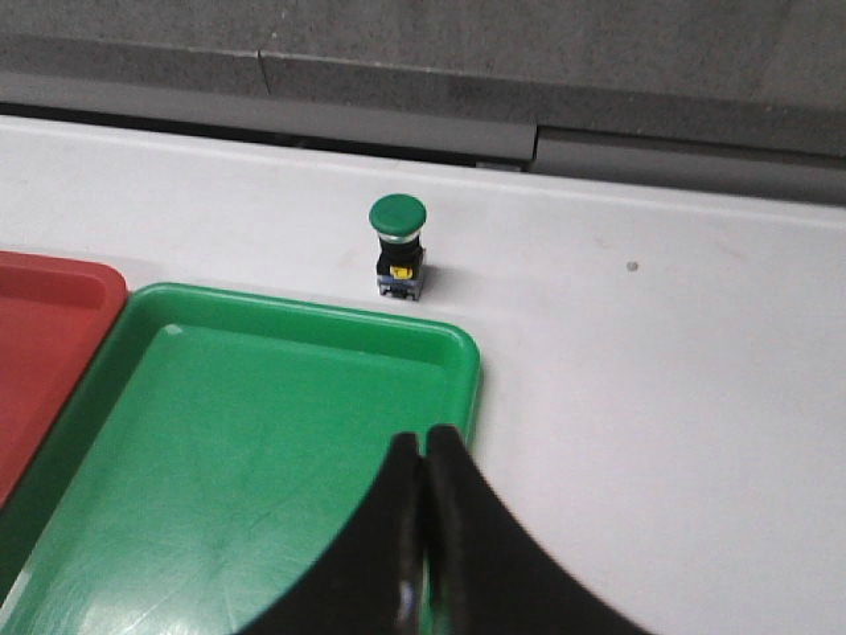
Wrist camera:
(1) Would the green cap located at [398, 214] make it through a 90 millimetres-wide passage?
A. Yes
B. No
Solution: A.
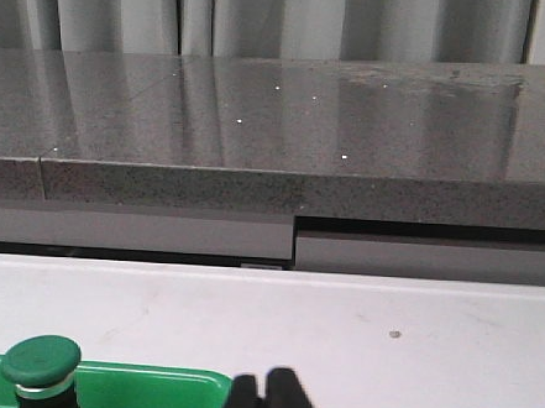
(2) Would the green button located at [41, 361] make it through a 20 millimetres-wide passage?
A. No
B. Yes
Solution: A.
